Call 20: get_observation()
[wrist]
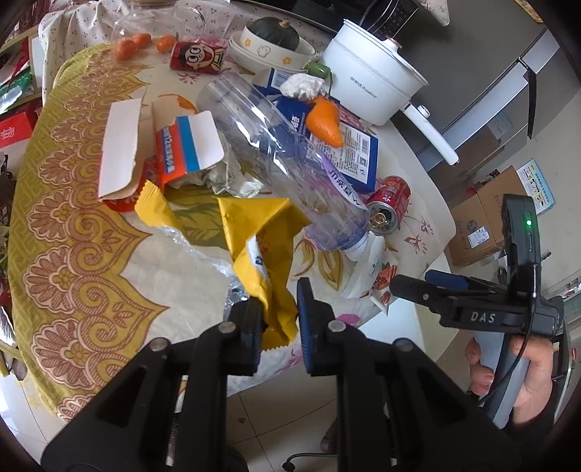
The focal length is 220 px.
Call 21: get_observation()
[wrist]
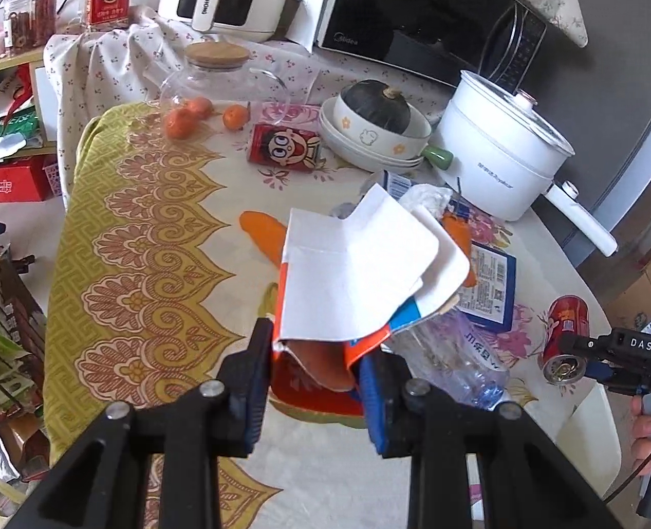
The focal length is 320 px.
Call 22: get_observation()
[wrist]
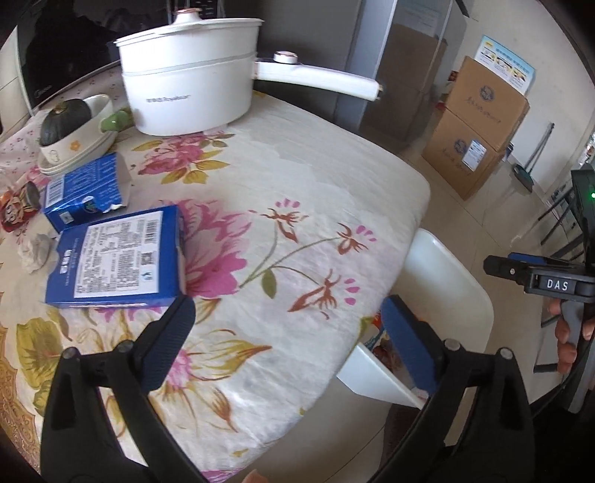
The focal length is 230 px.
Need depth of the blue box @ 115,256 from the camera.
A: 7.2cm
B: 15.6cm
B: 15.6cm
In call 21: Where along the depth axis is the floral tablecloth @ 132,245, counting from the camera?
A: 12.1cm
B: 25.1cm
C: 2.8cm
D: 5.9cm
B: 25.1cm
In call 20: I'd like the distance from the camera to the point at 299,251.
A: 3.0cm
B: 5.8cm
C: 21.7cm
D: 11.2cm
C: 21.7cm
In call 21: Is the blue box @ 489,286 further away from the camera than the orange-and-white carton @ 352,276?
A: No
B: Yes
B: Yes
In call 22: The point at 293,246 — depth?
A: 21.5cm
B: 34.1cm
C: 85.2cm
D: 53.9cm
A: 21.5cm
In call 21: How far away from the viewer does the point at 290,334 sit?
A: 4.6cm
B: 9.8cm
B: 9.8cm
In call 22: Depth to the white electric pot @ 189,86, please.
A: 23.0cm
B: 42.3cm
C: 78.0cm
A: 23.0cm
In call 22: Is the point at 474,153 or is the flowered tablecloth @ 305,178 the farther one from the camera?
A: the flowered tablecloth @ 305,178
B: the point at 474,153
B: the point at 474,153
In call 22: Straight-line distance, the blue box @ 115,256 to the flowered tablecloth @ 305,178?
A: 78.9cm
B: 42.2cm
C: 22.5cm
C: 22.5cm
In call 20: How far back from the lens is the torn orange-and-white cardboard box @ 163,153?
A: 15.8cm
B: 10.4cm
A: 15.8cm
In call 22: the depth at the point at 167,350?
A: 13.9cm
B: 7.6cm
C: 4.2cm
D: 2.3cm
B: 7.6cm
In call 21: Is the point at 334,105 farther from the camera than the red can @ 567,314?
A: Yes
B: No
A: Yes
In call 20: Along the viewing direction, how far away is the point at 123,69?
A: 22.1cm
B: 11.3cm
A: 22.1cm
